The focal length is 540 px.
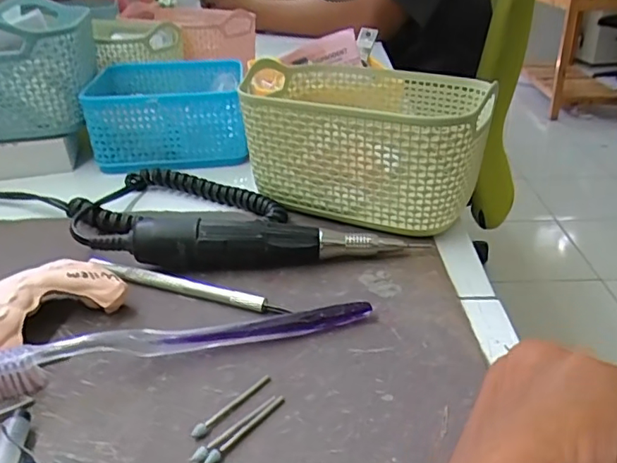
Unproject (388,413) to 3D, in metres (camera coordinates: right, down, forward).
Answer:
(0.033, 0.075, 0.223)

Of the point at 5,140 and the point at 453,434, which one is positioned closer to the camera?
the point at 453,434

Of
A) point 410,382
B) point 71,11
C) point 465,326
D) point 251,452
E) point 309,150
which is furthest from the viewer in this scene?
point 71,11

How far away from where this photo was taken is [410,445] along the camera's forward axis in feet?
0.68

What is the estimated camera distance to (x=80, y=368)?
0.841 ft

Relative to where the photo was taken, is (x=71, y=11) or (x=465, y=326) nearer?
(x=465, y=326)

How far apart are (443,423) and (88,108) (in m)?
0.36

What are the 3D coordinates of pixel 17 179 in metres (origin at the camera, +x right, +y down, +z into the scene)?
(-0.238, -0.043, 0.463)

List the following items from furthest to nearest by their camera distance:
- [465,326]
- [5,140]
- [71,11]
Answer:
[71,11], [5,140], [465,326]

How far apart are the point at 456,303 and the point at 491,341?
0.103 feet

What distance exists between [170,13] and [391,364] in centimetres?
63.7

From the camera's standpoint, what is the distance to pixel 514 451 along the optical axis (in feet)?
0.42

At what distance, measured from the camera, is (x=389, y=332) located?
269 millimetres

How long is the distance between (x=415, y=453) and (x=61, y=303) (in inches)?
7.62

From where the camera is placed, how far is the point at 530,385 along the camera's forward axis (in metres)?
0.15

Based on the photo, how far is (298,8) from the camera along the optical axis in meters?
1.04

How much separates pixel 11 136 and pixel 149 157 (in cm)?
10.5

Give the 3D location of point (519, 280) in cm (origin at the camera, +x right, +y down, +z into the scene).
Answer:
(67.5, 15.7, 168.9)

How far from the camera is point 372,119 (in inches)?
12.32

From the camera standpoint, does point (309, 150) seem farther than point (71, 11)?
No

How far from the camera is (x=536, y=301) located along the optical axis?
5.617 feet

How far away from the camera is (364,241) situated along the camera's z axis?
0.32 meters

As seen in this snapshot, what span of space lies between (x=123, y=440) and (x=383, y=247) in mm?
175
